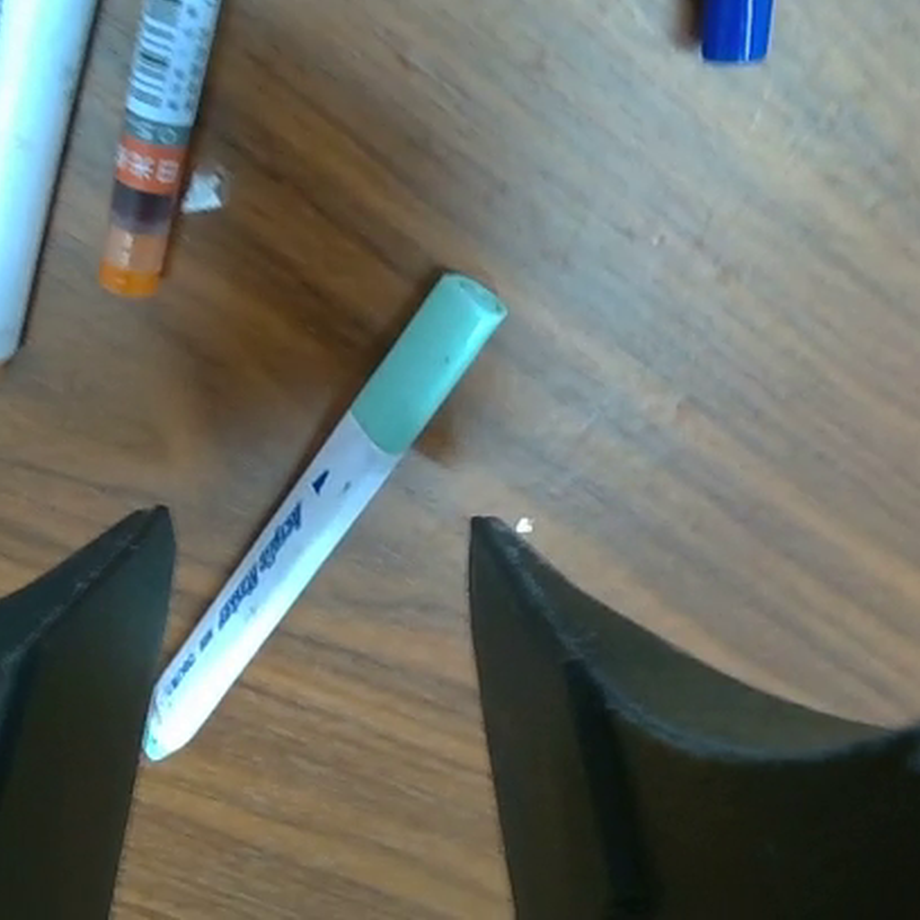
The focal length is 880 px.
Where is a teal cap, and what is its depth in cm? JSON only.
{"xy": [447, 339], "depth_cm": 14.2}
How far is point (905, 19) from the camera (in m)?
0.13
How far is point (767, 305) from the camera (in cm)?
15.0
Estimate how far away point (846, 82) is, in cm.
13.3
